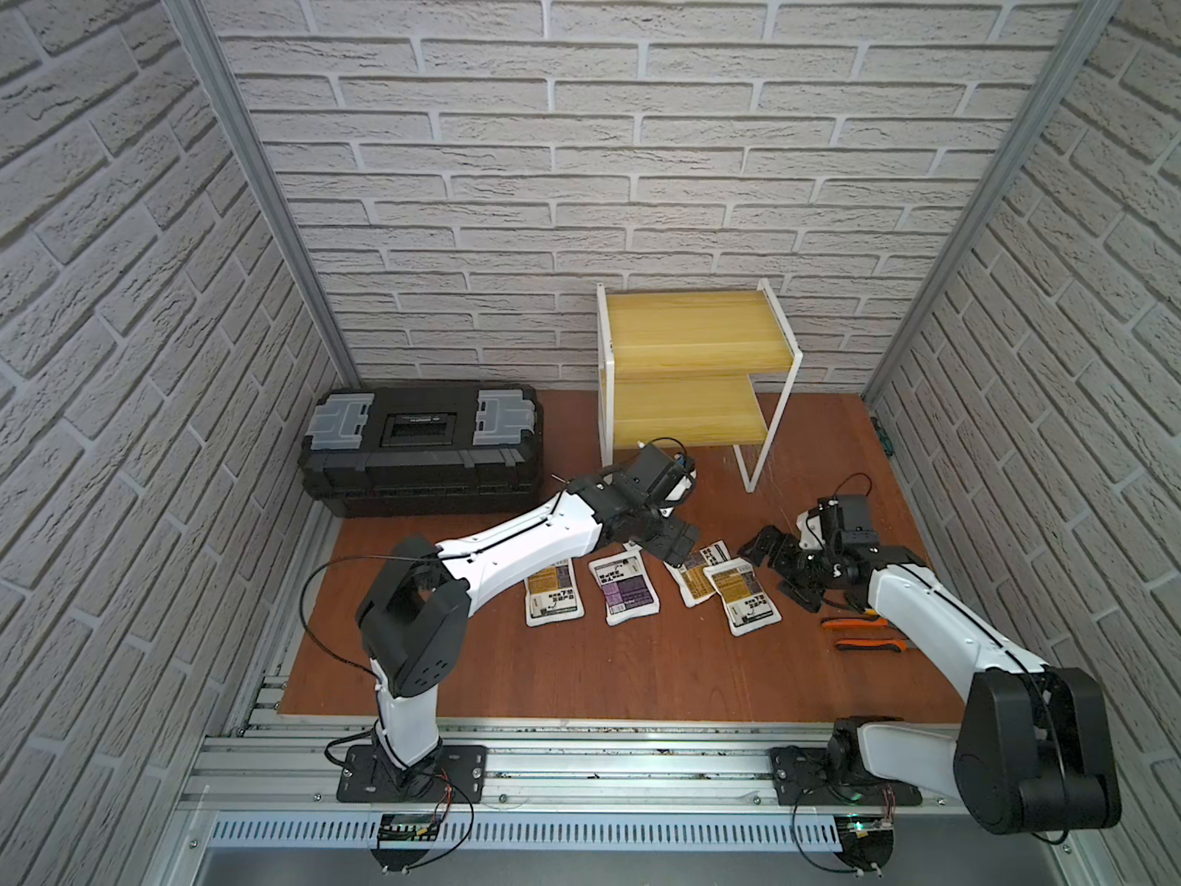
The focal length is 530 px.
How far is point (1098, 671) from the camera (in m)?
0.708
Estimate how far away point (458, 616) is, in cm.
45.5
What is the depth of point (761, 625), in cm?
89.5
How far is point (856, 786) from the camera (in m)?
0.693
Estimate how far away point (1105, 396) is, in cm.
69.2
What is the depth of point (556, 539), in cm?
55.5
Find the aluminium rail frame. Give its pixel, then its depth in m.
(682, 780), 0.765 m
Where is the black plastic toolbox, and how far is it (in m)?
(367, 450), 0.904 m
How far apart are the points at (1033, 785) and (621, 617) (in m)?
0.564
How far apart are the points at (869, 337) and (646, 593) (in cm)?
72.9
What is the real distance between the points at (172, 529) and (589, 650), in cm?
61.8
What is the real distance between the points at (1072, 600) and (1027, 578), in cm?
7.3
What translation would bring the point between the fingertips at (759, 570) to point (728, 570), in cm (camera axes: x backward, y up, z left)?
-4.8, -1.1, 3.8
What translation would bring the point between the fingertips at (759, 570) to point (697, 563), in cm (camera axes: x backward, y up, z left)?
-6.6, -0.3, 9.0
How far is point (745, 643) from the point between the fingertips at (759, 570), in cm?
12.0
